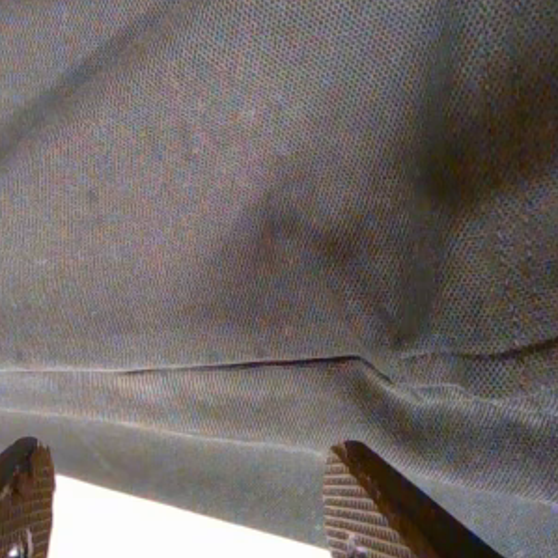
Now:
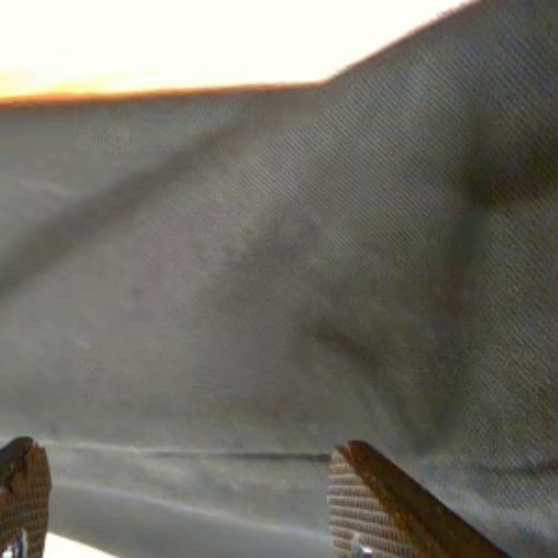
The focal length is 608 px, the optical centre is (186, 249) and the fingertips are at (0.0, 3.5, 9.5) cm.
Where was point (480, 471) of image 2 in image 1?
[462, 359]
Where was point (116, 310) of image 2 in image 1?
[72, 219]
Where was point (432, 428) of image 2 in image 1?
[410, 319]
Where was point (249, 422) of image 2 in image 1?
[220, 331]
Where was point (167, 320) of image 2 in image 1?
[125, 225]
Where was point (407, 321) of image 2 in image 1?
[380, 205]
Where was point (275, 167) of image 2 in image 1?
[229, 38]
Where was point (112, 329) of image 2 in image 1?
[69, 240]
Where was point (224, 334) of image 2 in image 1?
[188, 237]
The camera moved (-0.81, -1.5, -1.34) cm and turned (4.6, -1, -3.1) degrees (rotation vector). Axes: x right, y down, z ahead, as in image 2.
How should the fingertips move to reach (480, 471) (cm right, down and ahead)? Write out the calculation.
In image 1: (462, 359)
Lens distortion: small
With the camera's turn undone = (462, 359) rotated by (-4.6, 1, 3.1) degrees = (472, 427)
Shift in y = 427 - 471 = -44 px
Pixels from centre = 427 - 249 = 178 px
Depth = (focal length · move down - pixels from centre · move ahead) / shift = (608 · (-1.5) - 178 · (-1.34)) / (-44) = (-912 - (-238.52)) / (-44) = -673.48 / (-44) = 15.3 cm
Right of the camera = (x - centre x) · depth / focal length = (480 - 186) · 15.3 / 608 = 7.4 cm
Down from the camera = (y - centre y) · depth / focal length = (471 - 249) · 15.3 / 608 = 5.6 cm
From the fingertips = (right, down, depth) - fingertips = (7.4, 5.6, 15.3) - (0.0, 3.5, 9.5) = (7.4, 2.1, 5.8) cm
Between the fingers? no
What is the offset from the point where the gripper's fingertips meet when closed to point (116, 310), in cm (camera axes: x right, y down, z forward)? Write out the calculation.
In image 1: (72, 219)
Lens distortion: small
With the camera's turn undone = (72, 219) rotated by (-4.6, 1, 3.1) degrees = (84, 262)
Shift in y = 262 - 310 = -48 px
Pixels from centre = 262 - 249 = 13 px
Depth = (focal length · move down - pixels from centre · move ahead) / shift = (608 · (-1.5) - 13 · (-1.34)) / (-48) = (-912 - (-17.42)) / (-48) = -894.58 / (-48) = 18.6 cm
Right of the camera = (x - centre x) · depth / focal length = (116 - 186) · 18.6 / 608 = -2.1 cm
Down from the camera = (y - centre y) · depth / focal length = (310 - 249) · 18.6 / 608 = 1.9 cm
From the fingertips = (right, down, depth) - fingertips = (-2.1, 1.9, 18.6) - (0.0, 3.5, 9.5) = (-2.1, -1.6, 9.1) cm
Between the fingers? no
